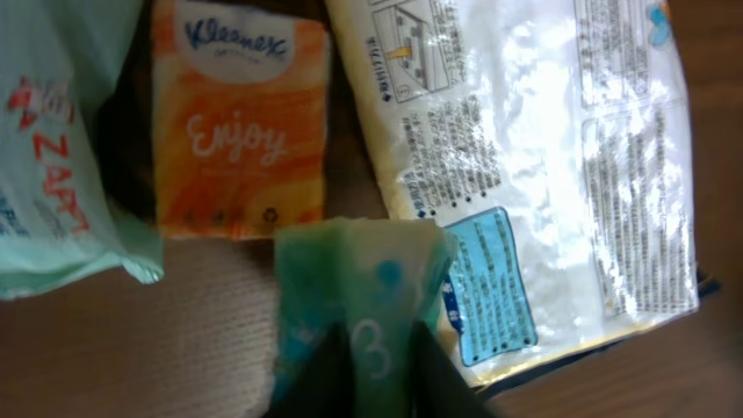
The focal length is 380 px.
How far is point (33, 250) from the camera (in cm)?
10.4
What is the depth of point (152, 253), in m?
0.118
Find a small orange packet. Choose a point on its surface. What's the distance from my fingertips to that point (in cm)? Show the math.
Where the fingertips would meet: at (370, 342), depth ≈ 9.5 cm
Small orange packet: at (240, 57), depth ≈ 11.2 cm
Forward = object depth − fingertip depth = 11.2 − 9.5 = 1.7 cm
Right of the fingertips ≈ -3.9 cm
Down from the fingertips ≈ -7.9 cm
Straight-line distance = √(forward² + right² + down²) = √(1.7² + (-3.9)² + (-7.9)²) = 9.0 cm
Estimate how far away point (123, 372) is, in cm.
14.6
